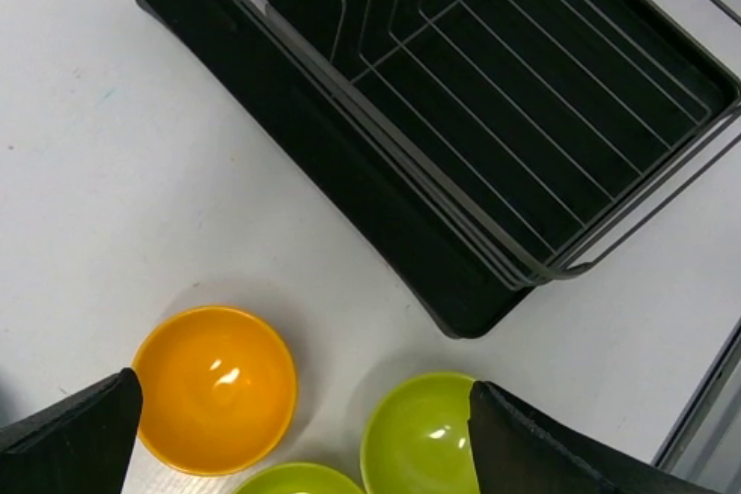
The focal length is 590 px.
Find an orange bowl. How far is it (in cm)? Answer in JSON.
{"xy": [216, 369], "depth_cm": 42.4}
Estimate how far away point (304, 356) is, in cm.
44.8
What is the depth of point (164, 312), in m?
0.453
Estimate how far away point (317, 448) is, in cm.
43.6
